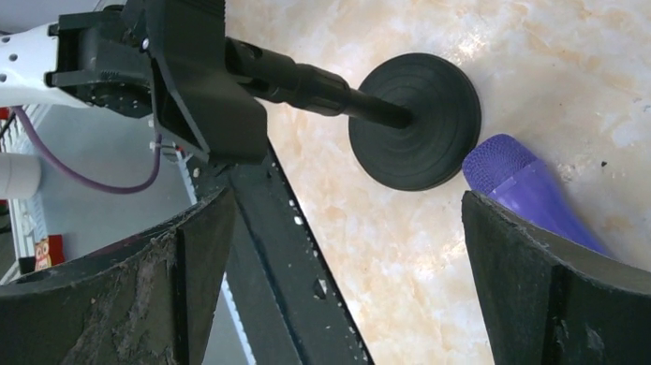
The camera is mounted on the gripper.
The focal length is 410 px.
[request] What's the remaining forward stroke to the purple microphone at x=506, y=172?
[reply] 0.062 m.
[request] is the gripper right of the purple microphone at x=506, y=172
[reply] no
